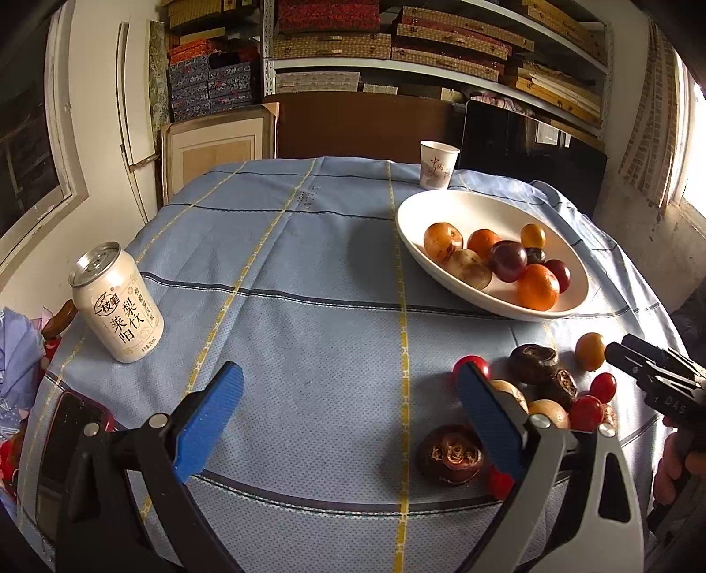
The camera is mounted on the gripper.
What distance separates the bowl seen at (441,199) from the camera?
359 mm
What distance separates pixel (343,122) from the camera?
1077 mm
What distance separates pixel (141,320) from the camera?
168 mm
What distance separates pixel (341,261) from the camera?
284 mm
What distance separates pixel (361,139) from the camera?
1121 mm
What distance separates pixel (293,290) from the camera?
250 mm
